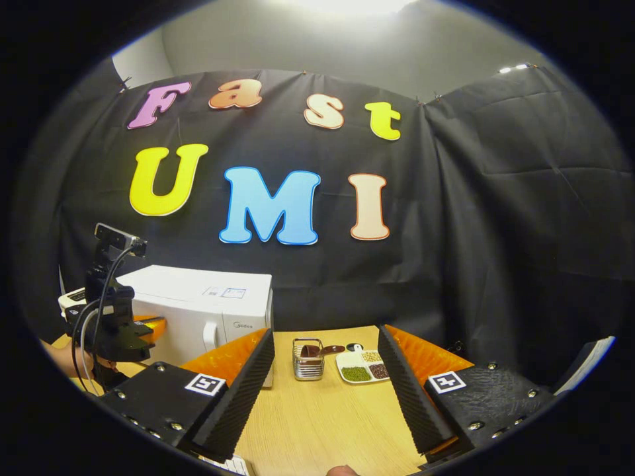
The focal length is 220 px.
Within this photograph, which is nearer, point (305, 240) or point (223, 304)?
point (223, 304)

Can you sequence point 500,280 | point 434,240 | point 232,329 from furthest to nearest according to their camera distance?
point 434,240 → point 500,280 → point 232,329

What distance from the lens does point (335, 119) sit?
0.795 m

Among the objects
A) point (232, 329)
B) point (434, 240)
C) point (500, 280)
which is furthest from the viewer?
point (434, 240)

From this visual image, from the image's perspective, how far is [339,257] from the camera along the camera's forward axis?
0.775 meters

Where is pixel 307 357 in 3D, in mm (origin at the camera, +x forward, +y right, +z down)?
(401, -25, 302)

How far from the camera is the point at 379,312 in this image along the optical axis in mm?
796

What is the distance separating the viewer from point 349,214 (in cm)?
79.1

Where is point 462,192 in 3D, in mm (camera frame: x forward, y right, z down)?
(744, 623, -228)

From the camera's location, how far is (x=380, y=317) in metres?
0.795

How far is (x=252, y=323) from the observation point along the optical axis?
333 millimetres

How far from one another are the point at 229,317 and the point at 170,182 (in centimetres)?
62.1

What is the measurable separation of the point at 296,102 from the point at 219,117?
33.6 centimetres

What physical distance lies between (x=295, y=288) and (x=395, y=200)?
0.571 meters

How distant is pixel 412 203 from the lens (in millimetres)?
851

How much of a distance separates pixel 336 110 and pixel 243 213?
66.0 centimetres

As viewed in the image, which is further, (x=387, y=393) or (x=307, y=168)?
(x=307, y=168)

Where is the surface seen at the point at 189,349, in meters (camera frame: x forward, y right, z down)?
(0.306, -0.256, 0.246)

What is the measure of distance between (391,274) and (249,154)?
77.4 centimetres

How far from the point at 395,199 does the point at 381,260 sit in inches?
11.73

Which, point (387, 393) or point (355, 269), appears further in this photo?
point (355, 269)

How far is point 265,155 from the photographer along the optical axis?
0.718 metres

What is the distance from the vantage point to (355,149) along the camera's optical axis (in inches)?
31.92
